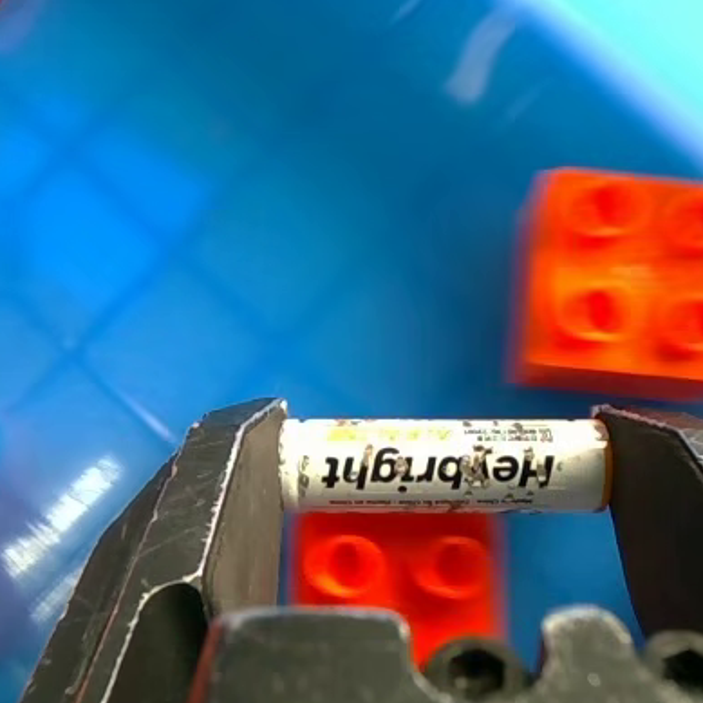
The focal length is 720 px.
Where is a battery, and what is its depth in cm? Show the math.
Pixel: (340, 465)
Edges: (281, 465), (609, 465)
Span in pixels = 609 - 281 = 328 px
Actual span ~ 4.8 cm
Depth = focal length * actual span / span in pixels = 720 * 4.8 / 328 = 10.5 cm
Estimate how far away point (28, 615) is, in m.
0.116
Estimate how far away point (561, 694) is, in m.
0.052
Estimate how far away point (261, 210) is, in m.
0.125
